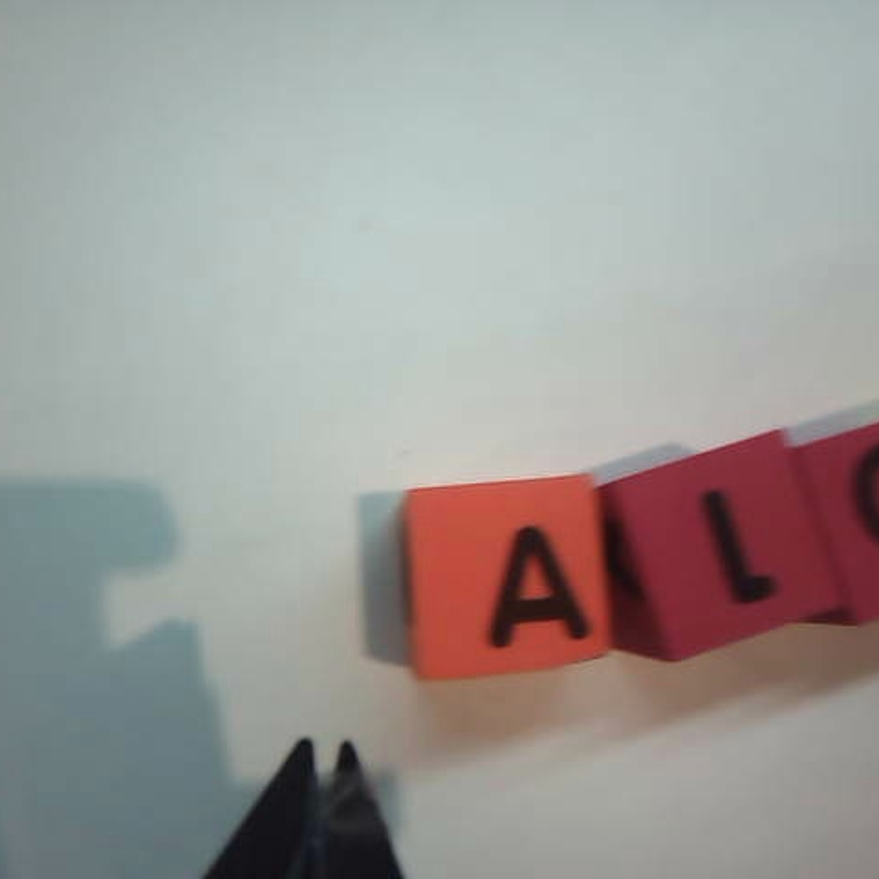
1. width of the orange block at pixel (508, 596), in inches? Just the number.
2.1
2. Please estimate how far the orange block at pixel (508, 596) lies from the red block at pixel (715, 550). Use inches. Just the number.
2.3
